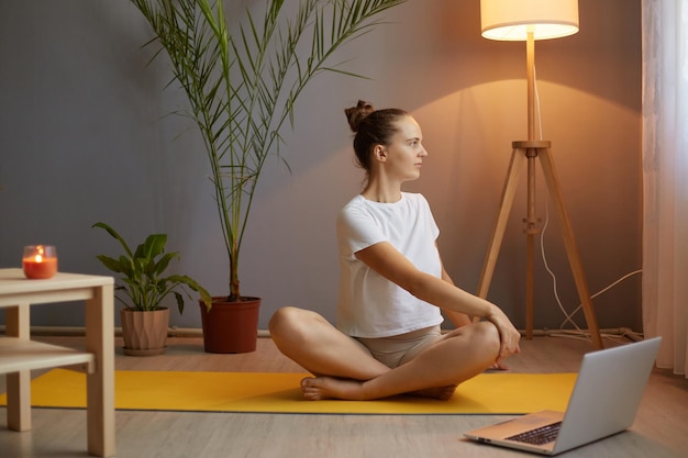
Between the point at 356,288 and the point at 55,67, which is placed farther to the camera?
the point at 55,67

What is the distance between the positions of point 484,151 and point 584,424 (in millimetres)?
2016

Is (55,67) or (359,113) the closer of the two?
(359,113)

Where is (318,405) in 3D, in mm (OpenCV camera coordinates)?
(-75, 515, 2832)

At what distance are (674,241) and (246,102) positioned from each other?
1876 mm

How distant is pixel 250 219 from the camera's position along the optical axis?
4250 mm

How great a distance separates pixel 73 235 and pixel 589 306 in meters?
2.22

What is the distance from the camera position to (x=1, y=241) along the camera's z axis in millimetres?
4301

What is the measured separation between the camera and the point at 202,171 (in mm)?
4250

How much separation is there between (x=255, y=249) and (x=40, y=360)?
2.07m

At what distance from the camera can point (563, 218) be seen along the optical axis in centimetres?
374

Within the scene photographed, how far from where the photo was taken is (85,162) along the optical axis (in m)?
4.29

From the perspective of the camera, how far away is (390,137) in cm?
300

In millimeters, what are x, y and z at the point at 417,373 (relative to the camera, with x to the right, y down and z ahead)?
(210, 417, 2797)

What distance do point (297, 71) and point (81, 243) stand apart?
3.97 ft

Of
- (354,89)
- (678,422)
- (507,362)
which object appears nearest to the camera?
(678,422)

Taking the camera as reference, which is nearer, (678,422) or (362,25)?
(678,422)

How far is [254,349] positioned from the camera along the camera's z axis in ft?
12.7

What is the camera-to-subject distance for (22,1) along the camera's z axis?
4.25 m

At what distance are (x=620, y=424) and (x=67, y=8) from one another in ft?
9.74

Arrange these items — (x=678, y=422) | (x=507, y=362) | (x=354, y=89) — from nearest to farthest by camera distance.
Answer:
(x=678, y=422)
(x=507, y=362)
(x=354, y=89)

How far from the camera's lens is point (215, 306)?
385 cm

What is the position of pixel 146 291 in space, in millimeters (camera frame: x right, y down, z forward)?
(-774, 246, 3816)
